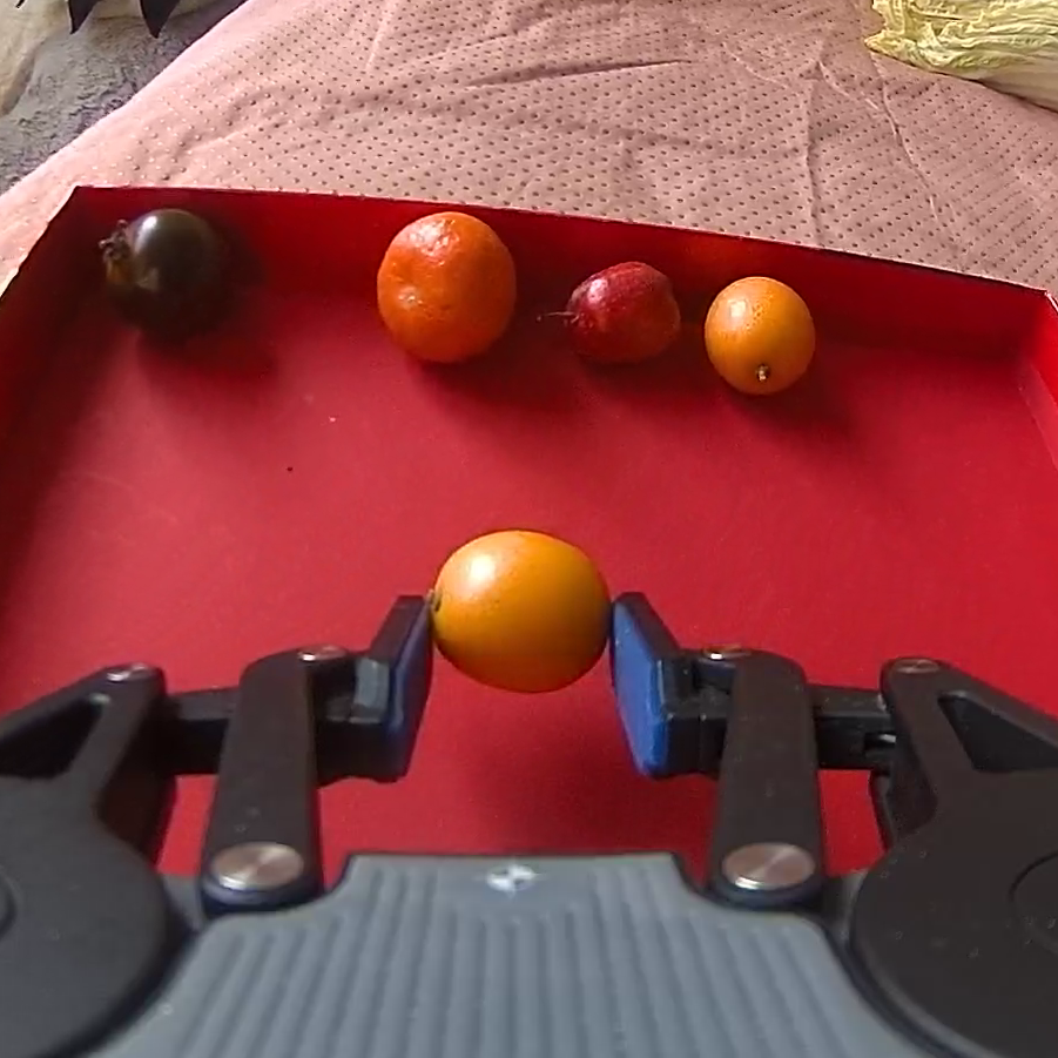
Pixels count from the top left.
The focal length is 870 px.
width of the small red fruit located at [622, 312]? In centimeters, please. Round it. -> 3 centimeters
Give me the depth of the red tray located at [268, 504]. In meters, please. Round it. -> 0.21 meters
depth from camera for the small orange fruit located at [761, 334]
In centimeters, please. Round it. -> 24 centimeters
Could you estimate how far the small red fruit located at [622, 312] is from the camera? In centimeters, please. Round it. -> 24 centimeters
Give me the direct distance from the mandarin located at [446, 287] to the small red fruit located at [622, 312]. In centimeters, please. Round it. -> 5 centimeters
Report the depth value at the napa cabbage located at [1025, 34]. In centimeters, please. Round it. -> 41 centimeters
